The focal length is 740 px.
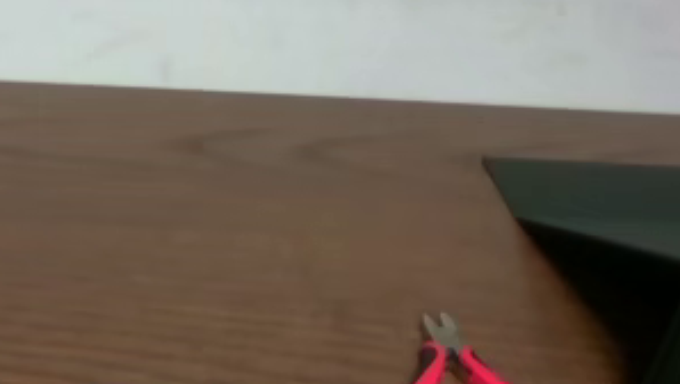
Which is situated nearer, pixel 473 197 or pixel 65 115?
pixel 473 197

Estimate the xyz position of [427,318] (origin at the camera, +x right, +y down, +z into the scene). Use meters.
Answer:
(0.042, 0.063, 0.381)

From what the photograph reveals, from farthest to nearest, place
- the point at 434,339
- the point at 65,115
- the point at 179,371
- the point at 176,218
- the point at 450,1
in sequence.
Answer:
the point at 450,1 → the point at 65,115 → the point at 176,218 → the point at 434,339 → the point at 179,371

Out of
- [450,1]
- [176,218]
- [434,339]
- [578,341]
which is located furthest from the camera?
[450,1]

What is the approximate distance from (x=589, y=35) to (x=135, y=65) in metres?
0.353

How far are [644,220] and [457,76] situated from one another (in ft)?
0.616

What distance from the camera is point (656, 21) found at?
610 millimetres

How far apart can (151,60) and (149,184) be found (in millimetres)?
155

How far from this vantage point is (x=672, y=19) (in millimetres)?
610

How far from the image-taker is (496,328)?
39.1 cm

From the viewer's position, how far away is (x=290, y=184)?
49.0cm

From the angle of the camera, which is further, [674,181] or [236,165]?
[674,181]

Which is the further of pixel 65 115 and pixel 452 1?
pixel 452 1

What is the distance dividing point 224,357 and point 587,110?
41.4 cm

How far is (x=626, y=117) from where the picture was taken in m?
0.638

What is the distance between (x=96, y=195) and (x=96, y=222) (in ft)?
0.102

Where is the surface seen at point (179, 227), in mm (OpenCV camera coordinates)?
(-96, 21, 432)

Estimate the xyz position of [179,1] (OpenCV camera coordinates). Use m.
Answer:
(-0.125, -0.147, 0.563)

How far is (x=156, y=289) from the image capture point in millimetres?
381

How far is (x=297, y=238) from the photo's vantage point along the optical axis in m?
0.438

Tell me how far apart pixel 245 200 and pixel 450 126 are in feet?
0.649

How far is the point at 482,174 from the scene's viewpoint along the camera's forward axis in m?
0.532

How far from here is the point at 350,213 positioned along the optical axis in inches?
18.42
